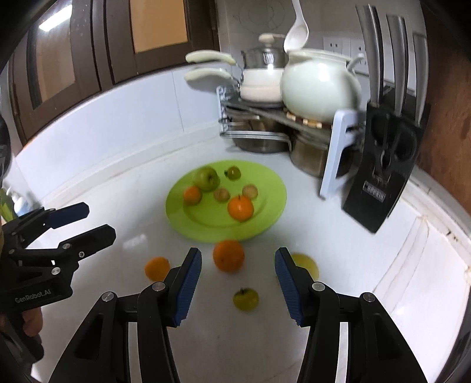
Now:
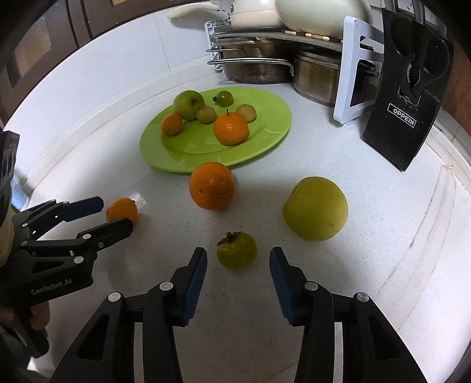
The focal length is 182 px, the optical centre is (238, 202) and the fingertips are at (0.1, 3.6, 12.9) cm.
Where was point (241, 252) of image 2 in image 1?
[249, 300]
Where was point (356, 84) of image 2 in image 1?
[342, 161]
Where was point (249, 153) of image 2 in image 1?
[255, 230]
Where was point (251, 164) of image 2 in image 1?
[256, 237]
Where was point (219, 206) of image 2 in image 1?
[233, 270]
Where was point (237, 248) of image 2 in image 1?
[246, 297]
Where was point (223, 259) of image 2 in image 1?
[236, 304]
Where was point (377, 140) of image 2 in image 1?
[354, 211]
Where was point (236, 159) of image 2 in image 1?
[245, 235]
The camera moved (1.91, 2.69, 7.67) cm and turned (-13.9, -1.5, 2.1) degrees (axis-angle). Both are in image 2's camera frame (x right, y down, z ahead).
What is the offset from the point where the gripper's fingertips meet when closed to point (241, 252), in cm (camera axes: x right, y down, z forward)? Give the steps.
Match in image 1: (249, 300)
Lens distortion: too large to triangulate
Estimated depth ~ 12.2 cm
Right of the camera = (x - centre x) * depth / focal length = (241 - 238) * 12.2 / 182 = 0.2 cm
Down from the camera = (y - centre y) * depth / focal length = (252 - 202) * 12.2 / 182 = 3.4 cm
From the fingertips = (right, down, depth) - fingertips = (0.2, 3.4, 12.2) - (0.1, 3.6, 12.9) = (0.1, -0.2, -0.7) cm
Between the fingers? yes
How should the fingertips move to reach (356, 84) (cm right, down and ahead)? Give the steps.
Match in image 1: (342, 161)
Lens distortion: too large to triangulate
Estimated depth ~ 17.4 cm
Right of the camera ~ 16.7 cm
Down from the camera ~ -16.6 cm
From the fingertips = (right, down, depth) - fingertips = (16.7, -16.6, 17.4) - (0.1, 3.6, 12.9) = (16.6, -20.2, 4.5) cm
Between the fingers? no
